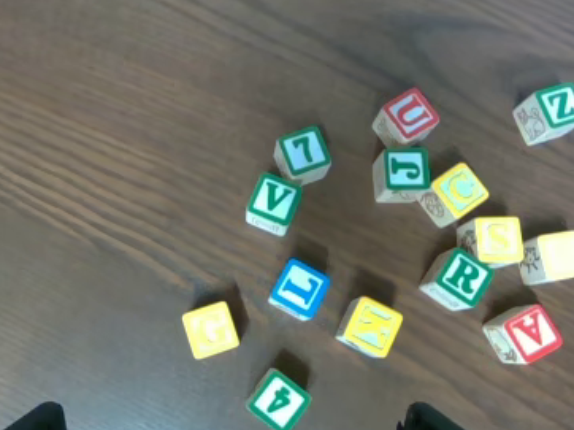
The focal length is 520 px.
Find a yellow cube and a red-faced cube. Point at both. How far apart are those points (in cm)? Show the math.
Yellow cube: at (210, 327), depth ≈ 33.0 cm
Red-faced cube: at (522, 335), depth ≈ 32.7 cm
Gap across the image ≈ 19.9 cm
Depth gap = 33.0 - 32.7 = 0.3 cm
Distance = sqrt(gap across the image^2 + depth gap^2) = sqrt(19.9^2 + 0.3^2) = 19.9 cm
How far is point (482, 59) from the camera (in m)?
0.396
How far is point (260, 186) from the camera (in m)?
0.346
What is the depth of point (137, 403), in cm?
35.0
